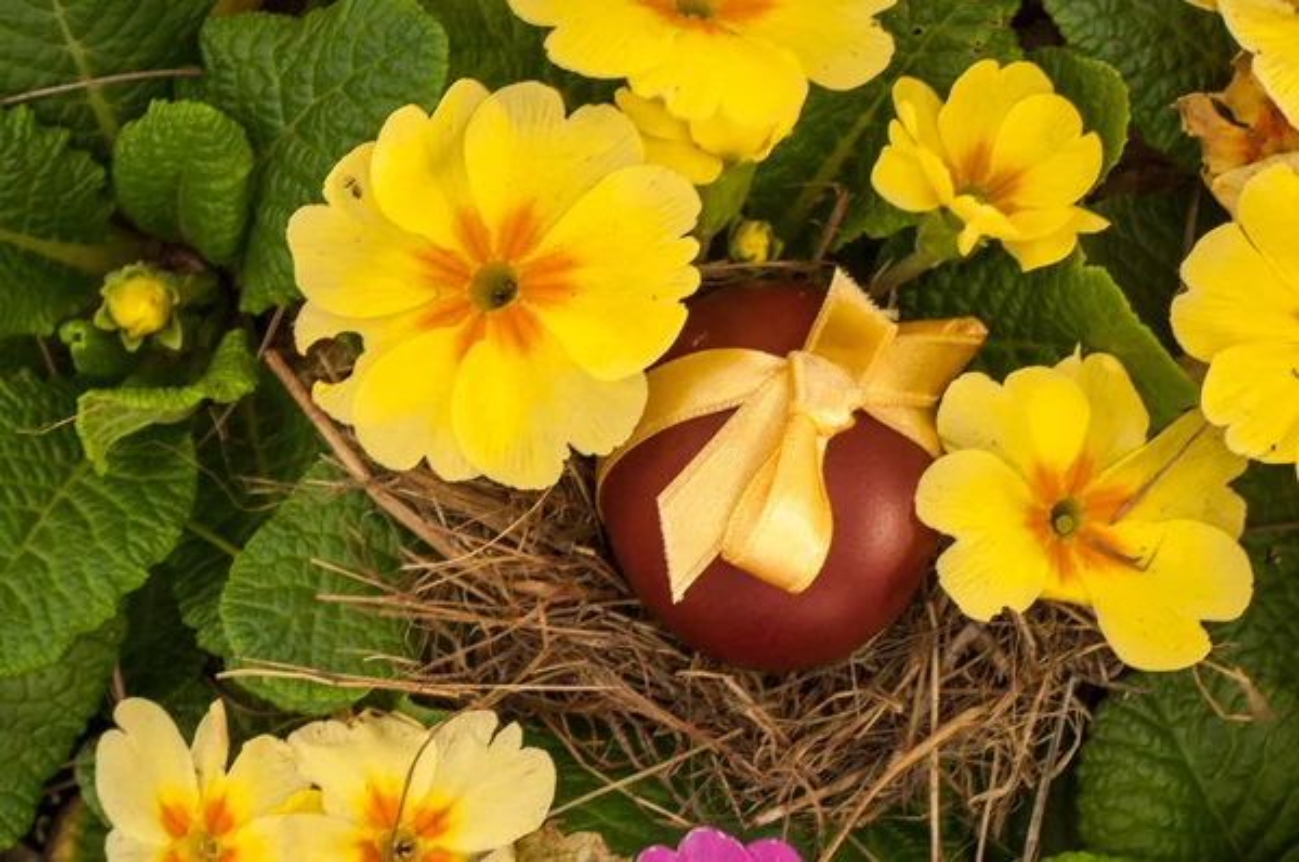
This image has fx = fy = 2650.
The picture puts the bird's nest near (x=702, y=711) at a depth of 36.5 centimeters.
From the lens, the yellow primrose flower near (x=496, y=280) is about 33.1 centimeters away.
From where the picture was taken, the green leaf near (x=1051, y=321) is about 35.4 centimeters away.
distance from the green leaf near (x=1051, y=321) to the point at (x=942, y=440) is roughly 2.4 centimeters
Taking depth into account, the bird's nest near (x=702, y=711) and the brown egg near (x=856, y=501) are 4.6 centimeters apart.
The distance from the yellow primrose flower near (x=496, y=280) to the golden ribbon bow near (x=791, y=432) is 4.1 centimeters.
